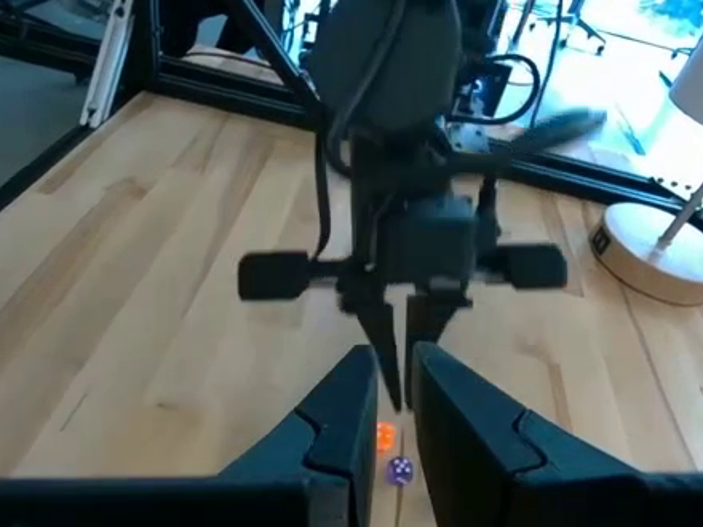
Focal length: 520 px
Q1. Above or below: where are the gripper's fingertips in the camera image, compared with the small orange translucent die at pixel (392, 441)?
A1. The gripper's fingertips appear above the small orange translucent die at pixel (392, 441) in the camera image.

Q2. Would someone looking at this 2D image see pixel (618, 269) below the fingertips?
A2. No.

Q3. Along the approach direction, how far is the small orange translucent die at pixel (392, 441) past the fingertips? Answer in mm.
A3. 197 millimetres from the fingertips.

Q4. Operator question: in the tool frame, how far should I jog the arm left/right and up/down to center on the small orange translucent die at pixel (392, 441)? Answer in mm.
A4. Go 14 millimetres to the right and 167 millimetres down.

